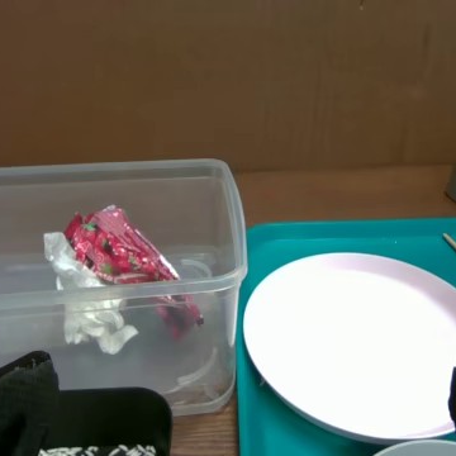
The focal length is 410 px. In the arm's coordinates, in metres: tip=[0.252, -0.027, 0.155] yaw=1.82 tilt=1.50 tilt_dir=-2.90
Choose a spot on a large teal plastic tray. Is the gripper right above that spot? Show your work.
Large teal plastic tray: at (278, 432)
Going straight down, the gripper lands: below the image
Error right in the image ≈ 0.018 m
Error up in the image ≈ 0.091 m
Image right, in the arm's axes = (cos(yaw), sin(yaw)) = (cos(1.82), sin(1.82)) = (-0.247, 0.969)
Image up, in the arm's axes = (-sin(yaw), cos(yaw)) = (-0.969, -0.247)
Move = error right * image right + error up * image up = 0.018 * (-0.247, 0.969) + 0.091 * (-0.969, -0.247) = (-0.093, -0.005) m
Target = tip + move = (0.252, -0.027) + (-0.093, -0.005) = (0.159, -0.032) m
Length of the move = sqrt((-0.093)^2 + (-0.005)^2) = 0.093 m
Lined up (within 0.02 m)? 0.093 >= 0.02, so no
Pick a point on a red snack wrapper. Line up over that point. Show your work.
Red snack wrapper: at (112, 247)
Going straight down, the gripper lands: below the image
Error right in the image ≈ -0.107 m
Error up in the image ≈ 0.197 m
Image right, in the arm's axes = (cos(yaw), sin(yaw)) = (cos(1.82), sin(1.82)) = (-0.247, 0.969)
Image up, in the arm's axes = (-sin(yaw), cos(yaw)) = (-0.969, -0.247)
Move = error right * image right + error up * image up = -0.107 * (-0.247, 0.969) + 0.197 * (-0.969, -0.247) = (-0.164, -0.152) m
Target = tip + move = (0.252, -0.027) + (-0.164, -0.152) = (0.088, -0.179) m
Length of the move = sqrt((-0.164)^2 + (-0.152)^2) = 0.224 m
Lined up before the move (within 0.02 m)? 0.224 >= 0.02, so no
